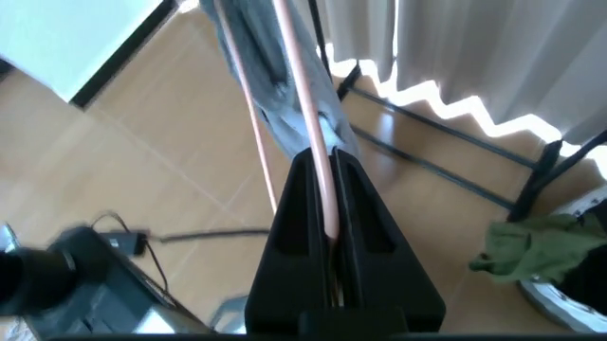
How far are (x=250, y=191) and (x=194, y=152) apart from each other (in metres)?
0.339

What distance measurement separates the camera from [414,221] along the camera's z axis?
100.3 cm

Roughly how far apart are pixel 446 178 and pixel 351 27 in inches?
23.24

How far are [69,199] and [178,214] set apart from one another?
61.3 cm

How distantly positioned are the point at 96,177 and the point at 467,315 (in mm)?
1581

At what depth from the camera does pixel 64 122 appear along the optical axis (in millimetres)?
1618

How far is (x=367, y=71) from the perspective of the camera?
120.2 cm

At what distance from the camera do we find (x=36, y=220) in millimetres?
1443

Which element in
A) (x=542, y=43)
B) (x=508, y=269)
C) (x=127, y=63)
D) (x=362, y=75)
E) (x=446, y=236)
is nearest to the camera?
(x=508, y=269)

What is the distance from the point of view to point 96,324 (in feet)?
1.335

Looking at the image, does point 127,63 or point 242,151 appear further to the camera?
point 127,63

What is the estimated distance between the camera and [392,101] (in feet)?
3.804

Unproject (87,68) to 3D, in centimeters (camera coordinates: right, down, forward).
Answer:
(-112.6, -53.1, 160.1)

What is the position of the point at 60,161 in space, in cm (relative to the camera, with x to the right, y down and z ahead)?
(-121.3, -4.4, 152.8)

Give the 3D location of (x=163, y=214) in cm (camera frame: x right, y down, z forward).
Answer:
(-57.4, 18.2, 126.8)

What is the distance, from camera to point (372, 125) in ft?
3.786

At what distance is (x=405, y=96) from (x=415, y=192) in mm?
370

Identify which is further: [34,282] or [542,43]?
[542,43]

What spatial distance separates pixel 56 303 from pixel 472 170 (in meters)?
1.079

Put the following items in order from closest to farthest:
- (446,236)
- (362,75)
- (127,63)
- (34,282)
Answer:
(34,282) → (446,236) → (362,75) → (127,63)

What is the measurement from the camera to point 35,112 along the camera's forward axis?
5.615 ft

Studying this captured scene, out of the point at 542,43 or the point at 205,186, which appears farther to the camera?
the point at 205,186

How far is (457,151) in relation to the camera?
1.041m
